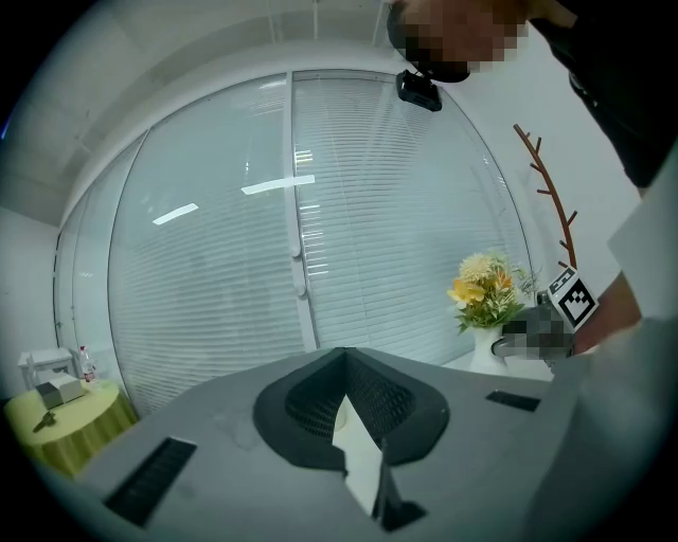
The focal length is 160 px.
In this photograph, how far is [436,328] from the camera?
18.27 inches

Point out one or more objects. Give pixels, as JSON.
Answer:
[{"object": "bouquet", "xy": [484, 292]}]

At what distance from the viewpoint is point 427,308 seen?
47.0cm

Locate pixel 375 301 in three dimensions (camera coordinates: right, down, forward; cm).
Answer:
(10.2, 9.2, 45.5)

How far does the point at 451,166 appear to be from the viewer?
0.573 metres

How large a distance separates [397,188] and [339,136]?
32.0 cm

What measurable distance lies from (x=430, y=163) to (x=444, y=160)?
105 millimetres

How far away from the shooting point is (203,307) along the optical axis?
1.270 feet

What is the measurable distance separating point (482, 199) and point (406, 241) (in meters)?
0.523

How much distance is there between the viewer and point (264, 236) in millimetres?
440

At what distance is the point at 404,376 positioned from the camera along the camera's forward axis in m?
0.063

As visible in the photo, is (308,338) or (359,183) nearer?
(308,338)

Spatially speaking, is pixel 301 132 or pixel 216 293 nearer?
pixel 216 293

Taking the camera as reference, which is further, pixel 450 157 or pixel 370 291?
pixel 450 157

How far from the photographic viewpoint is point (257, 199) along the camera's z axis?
45.1 centimetres

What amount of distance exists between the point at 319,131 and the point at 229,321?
0.749 m

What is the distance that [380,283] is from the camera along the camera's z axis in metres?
0.464

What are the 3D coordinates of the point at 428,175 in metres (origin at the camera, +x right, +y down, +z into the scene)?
(0.355, -0.384, 0.544)
